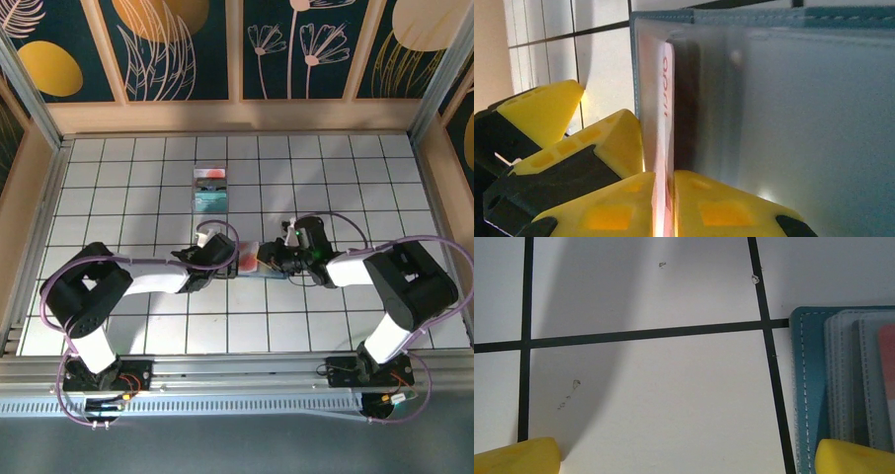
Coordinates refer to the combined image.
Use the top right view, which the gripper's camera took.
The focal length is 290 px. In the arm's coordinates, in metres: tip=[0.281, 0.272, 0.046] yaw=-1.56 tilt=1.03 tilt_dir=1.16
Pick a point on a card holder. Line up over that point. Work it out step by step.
Card holder: pixel (776, 119)
Going straight down, the gripper lands at: (732, 163)
Gap right in the picture ≈ 0.020 m
Gap up in the picture ≈ 0.021 m
Picture right, in the arm's axes = (cos(yaw), sin(yaw)) = (cos(-1.56), sin(-1.56)) = (0.011, -1.000)
Picture up, in the arm's axes = (-sin(yaw), cos(yaw)) = (1.000, 0.011)
Move = gap right * picture right + gap up * picture up = 0.020 * (0.011, -1.000) + 0.021 * (1.000, 0.011) = (0.021, -0.020) m
Target = tip + move = (0.281, 0.272) + (0.021, -0.020) = (0.302, 0.252) m
Distance to move = sqrt(0.021^2 + (-0.020)^2) = 0.029 m
Lined up before moving (within 0.02 m)? 0.029 >= 0.02, so no
